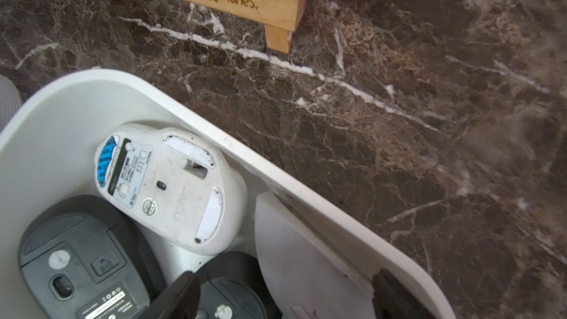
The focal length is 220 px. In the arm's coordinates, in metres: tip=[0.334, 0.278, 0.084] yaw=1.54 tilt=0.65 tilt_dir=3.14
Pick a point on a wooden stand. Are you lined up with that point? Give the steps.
Wooden stand: at (269, 1)
Spot straight below the gripper: (284, 272)
Offset right in the image ≈ -0.009 m
Offset up in the image ≈ 0.139 m
Image right, in the arm's axes = (cos(yaw), sin(yaw)) = (cos(1.54), sin(1.54)) = (0.031, 1.000)
Image up, in the arm's axes = (-sin(yaw), cos(yaw)) = (-1.000, 0.031)
Move = offset right * image right + offset up * image up = -0.009 * (0.031, 1.000) + 0.139 * (-1.000, 0.031) = (-0.139, -0.005) m
New position = tip + move = (0.334, 0.278) + (-0.139, -0.005) = (0.195, 0.273) m
Distance to move = sqrt((-0.139)^2 + (-0.005)^2) = 0.139 m
Lined up (within 0.02 m)? 0.139 >= 0.02, so no
